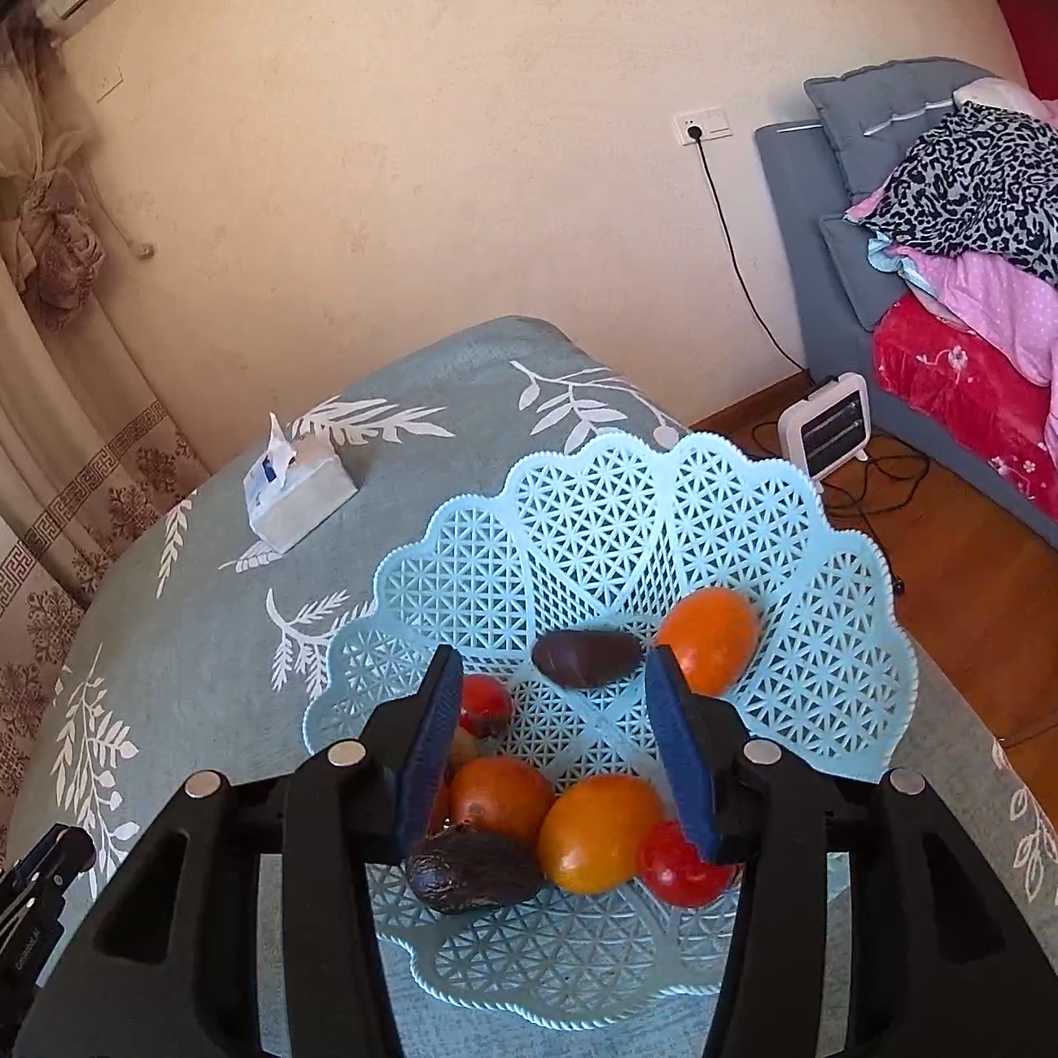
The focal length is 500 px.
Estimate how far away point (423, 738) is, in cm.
8.4
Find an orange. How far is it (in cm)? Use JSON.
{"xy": [593, 832], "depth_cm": 13.1}
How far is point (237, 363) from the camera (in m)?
0.976
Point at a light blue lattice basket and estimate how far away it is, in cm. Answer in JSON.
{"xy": [597, 538], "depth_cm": 22.7}
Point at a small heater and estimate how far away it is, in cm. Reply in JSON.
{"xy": [824, 431], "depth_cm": 110.7}
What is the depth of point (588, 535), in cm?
22.8
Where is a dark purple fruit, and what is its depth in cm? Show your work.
Pixel: (579, 659)
Opposite edges: (587, 629), (587, 688)
Size in the image = 688 - 629 = 59 px
Actual size ≈ 2.2 cm
Distance = focal length * actual size / size in the image = 500 * 2.2 / 59 = 18.6 cm
